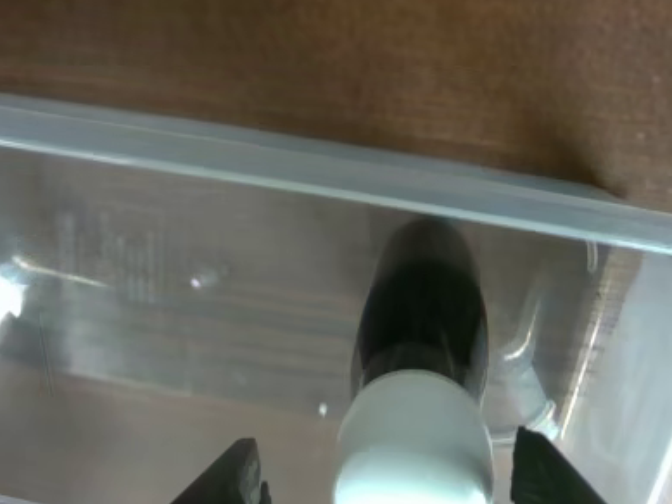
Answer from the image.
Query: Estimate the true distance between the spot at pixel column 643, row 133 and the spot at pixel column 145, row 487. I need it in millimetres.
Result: ~255 mm
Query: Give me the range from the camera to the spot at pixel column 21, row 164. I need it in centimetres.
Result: ~22.2 cm
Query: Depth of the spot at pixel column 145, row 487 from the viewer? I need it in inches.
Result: ~10.3 in
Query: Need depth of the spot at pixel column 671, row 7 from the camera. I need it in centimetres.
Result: ~16.8 cm
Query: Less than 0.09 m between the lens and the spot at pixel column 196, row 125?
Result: no
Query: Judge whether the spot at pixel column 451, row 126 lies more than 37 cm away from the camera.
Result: no
